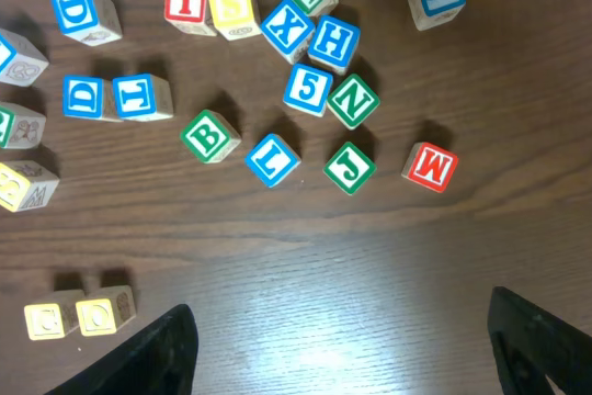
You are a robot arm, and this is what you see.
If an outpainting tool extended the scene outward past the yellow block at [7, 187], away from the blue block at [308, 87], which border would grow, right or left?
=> left
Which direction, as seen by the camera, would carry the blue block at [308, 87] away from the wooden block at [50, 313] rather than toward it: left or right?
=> right
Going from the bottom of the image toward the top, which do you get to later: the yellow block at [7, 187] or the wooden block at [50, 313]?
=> the yellow block
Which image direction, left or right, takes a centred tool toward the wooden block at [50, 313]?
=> left
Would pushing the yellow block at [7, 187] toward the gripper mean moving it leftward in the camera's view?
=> no
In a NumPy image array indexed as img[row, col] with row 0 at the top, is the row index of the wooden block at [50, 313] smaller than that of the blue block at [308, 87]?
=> no
